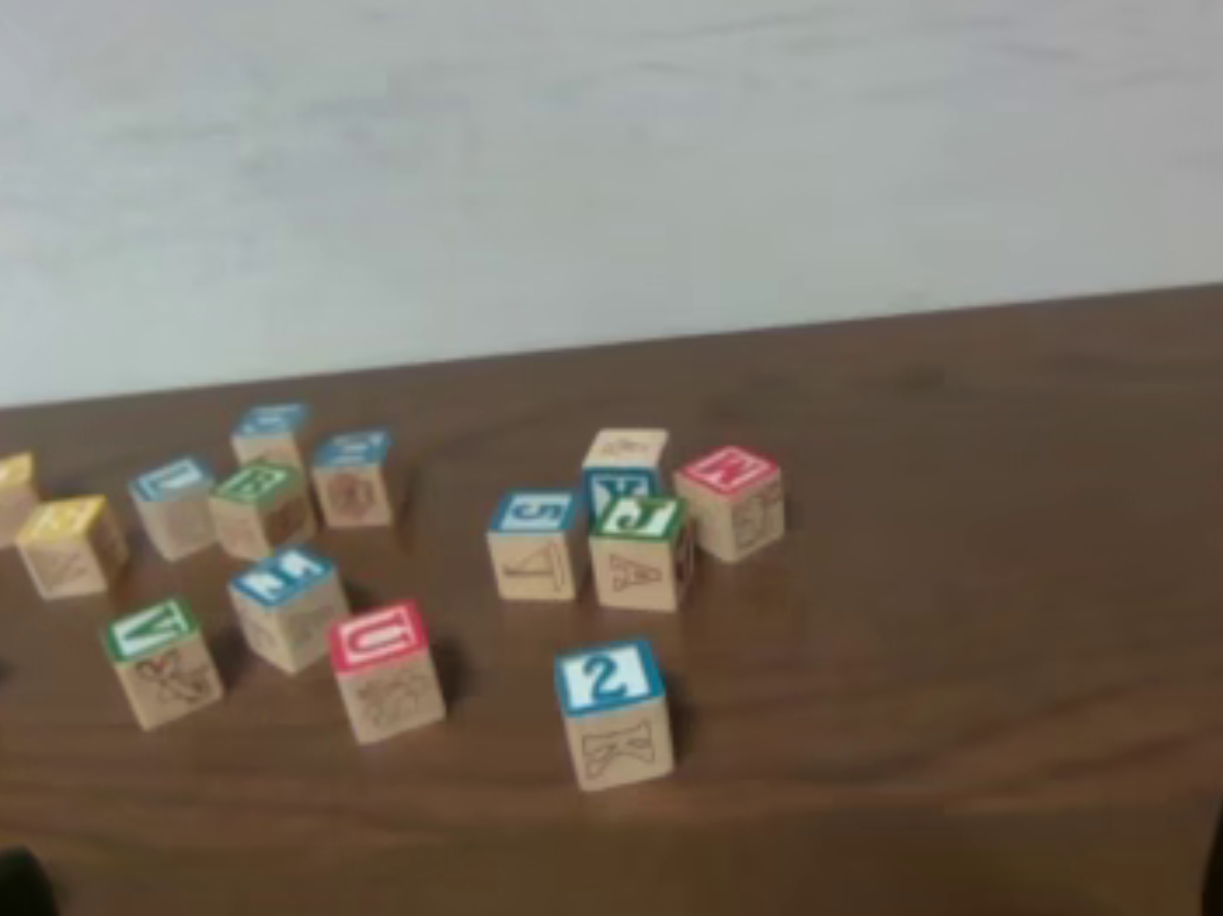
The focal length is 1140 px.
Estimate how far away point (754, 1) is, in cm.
52.7
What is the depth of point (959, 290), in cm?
59.4
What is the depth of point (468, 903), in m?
0.308
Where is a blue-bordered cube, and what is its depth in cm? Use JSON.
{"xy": [534, 531], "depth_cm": 40.8}
